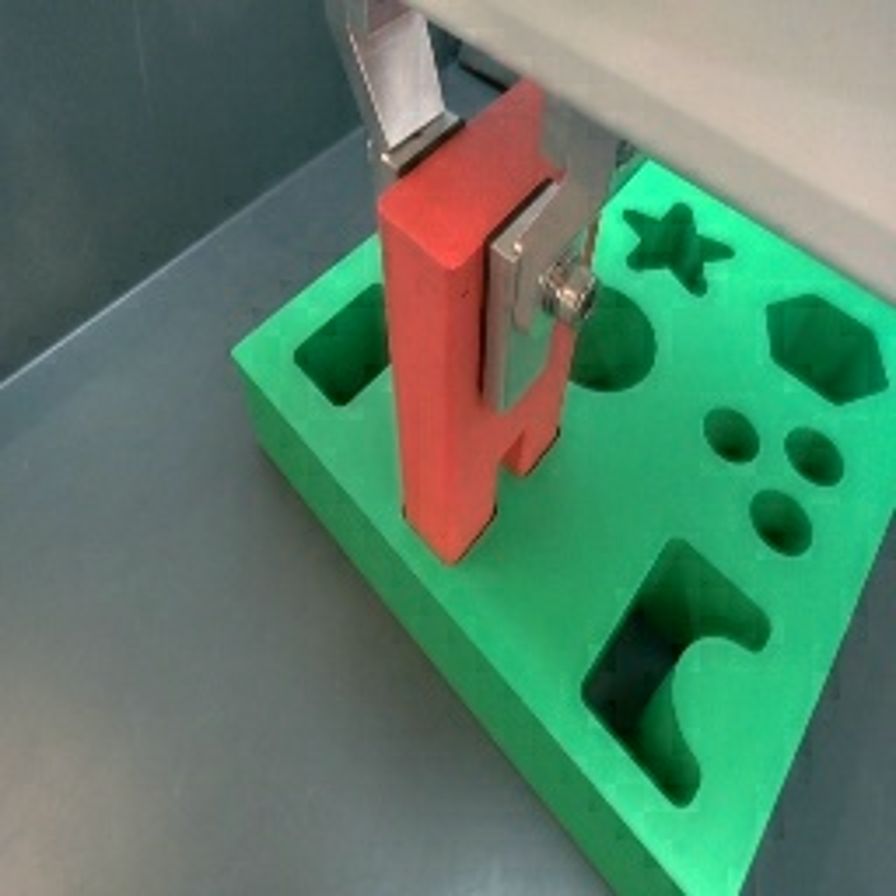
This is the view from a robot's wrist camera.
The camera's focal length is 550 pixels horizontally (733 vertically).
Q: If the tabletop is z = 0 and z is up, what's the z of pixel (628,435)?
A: It's 4.9 centimeters up.
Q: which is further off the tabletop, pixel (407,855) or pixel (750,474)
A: It's pixel (750,474).
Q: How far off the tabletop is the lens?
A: It's 22.0 centimeters up.
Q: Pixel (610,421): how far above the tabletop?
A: Its height is 5.0 centimeters.
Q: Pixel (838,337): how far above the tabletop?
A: It's 3.8 centimeters up.
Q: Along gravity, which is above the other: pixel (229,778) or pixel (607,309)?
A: Pixel (607,309) is higher.
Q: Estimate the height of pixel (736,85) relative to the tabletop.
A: It's 18.9 centimeters up.
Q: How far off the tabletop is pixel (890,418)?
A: It's 4.9 centimeters up.
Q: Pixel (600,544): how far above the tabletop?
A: Its height is 4.9 centimeters.
